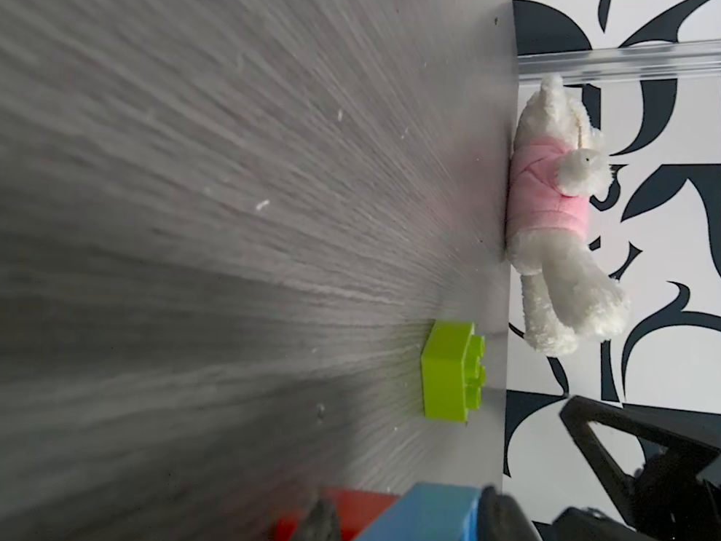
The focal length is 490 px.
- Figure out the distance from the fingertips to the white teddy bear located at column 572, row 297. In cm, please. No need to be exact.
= 42
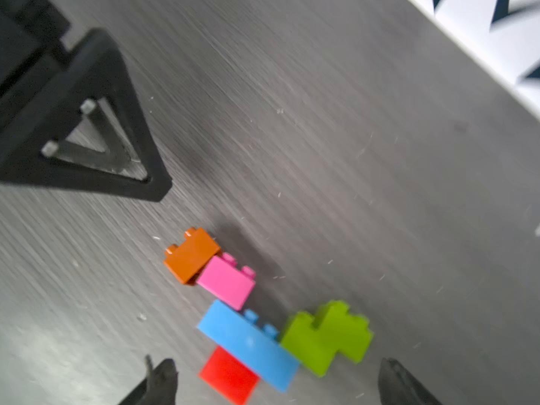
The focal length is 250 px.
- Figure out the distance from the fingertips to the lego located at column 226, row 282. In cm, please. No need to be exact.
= 8
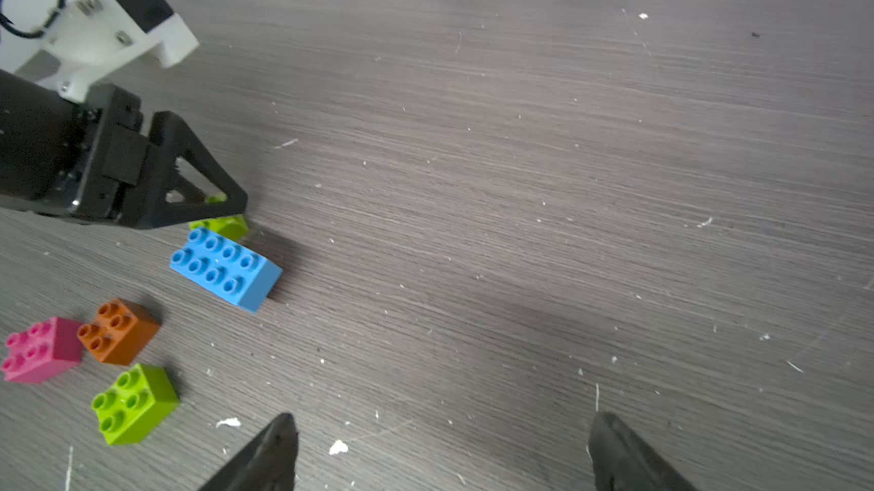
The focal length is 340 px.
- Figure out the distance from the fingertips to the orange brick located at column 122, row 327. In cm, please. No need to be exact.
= 27
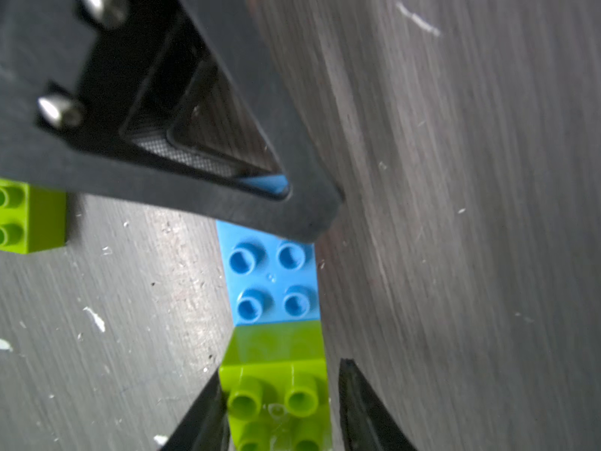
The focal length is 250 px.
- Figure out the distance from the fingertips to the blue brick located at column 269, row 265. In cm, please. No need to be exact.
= 4
